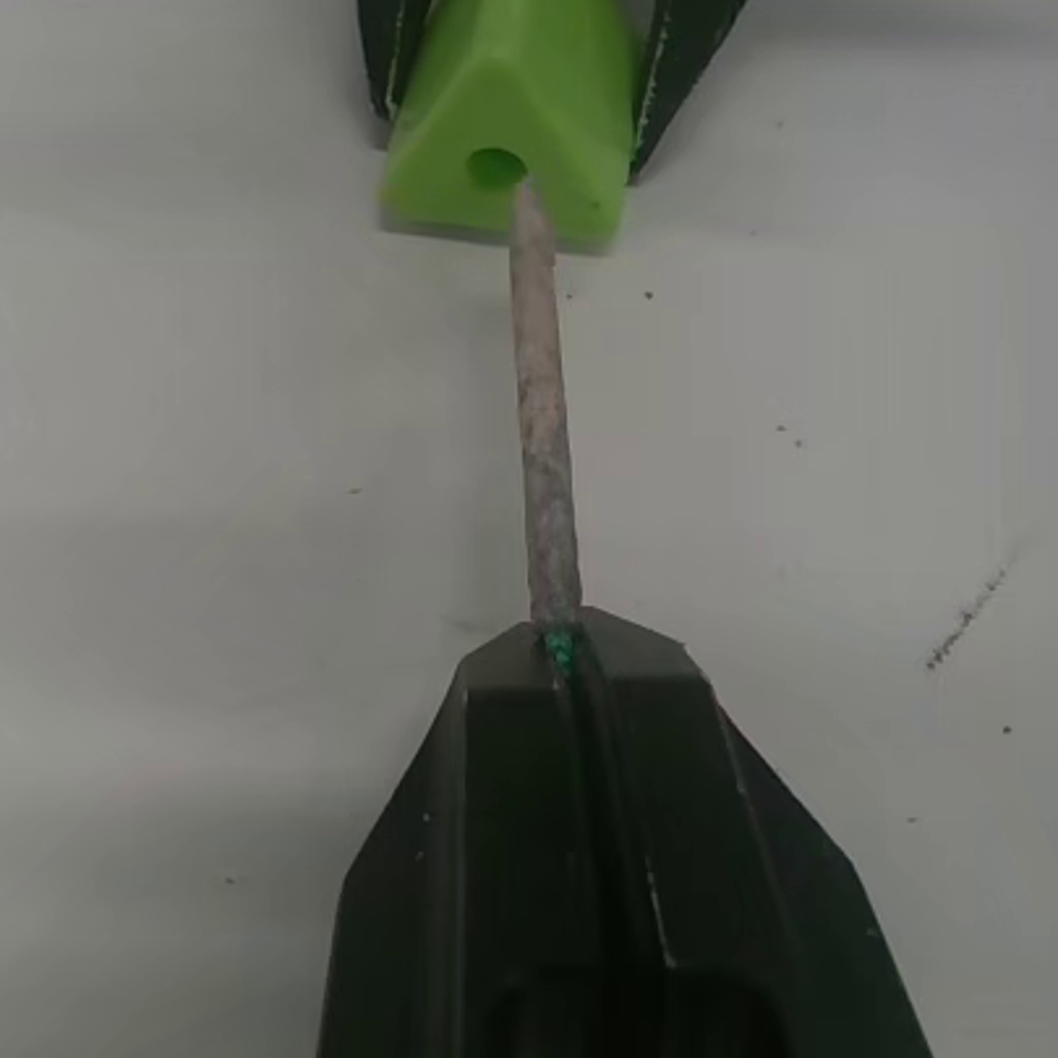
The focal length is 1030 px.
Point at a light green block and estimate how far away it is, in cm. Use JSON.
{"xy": [523, 82], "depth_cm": 12.5}
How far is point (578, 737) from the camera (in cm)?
7.1
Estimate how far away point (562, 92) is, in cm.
12.9
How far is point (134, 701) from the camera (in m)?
0.117
